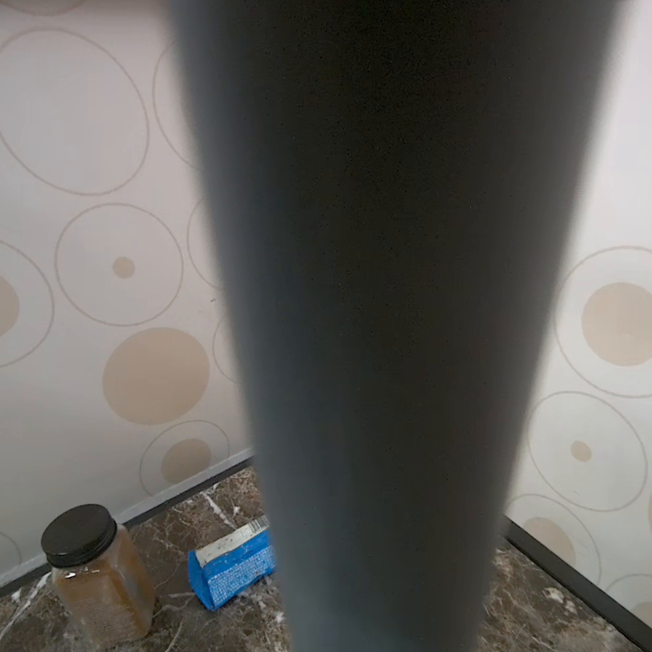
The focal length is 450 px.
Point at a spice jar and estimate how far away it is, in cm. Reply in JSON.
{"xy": [100, 574], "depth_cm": 30.7}
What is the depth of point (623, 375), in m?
0.332
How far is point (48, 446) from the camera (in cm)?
42.9
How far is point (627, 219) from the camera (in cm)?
29.2
